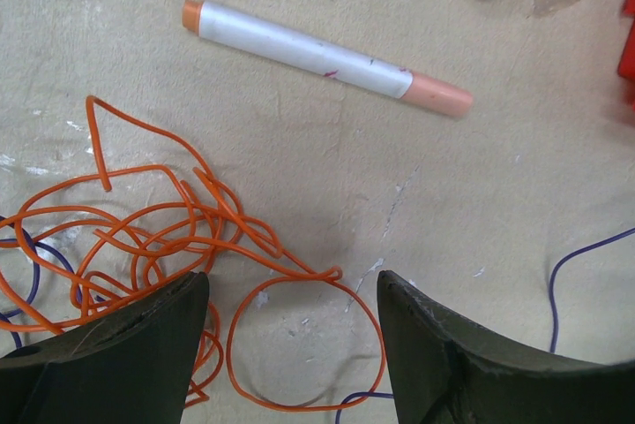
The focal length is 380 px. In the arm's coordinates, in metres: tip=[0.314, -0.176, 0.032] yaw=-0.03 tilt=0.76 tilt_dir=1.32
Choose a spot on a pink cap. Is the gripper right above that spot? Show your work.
Pink cap: at (430, 93)
Spot straight below the gripper: (283, 268)
Error right in the image ≈ 0.061 m
Error up in the image ≈ 0.076 m
Image right, in the arm's axes = (cos(yaw), sin(yaw)) = (cos(-0.03), sin(-0.03)) = (1.000, -0.030)
Image up, in the arm's axes = (-sin(yaw), cos(yaw)) = (0.030, 1.000)
Move = error right × image right + error up × image up = 0.061 × (1.000, -0.030) + 0.076 × (0.030, 1.000) = (0.063, 0.074) m
Target = tip + move = (0.314, -0.176) + (0.063, 0.074) = (0.377, -0.102) m
Distance to move = √(0.063² + 0.074²) = 0.097 m
Lined up (within 0.02 m)? 0.097 ≥ 0.02, so no
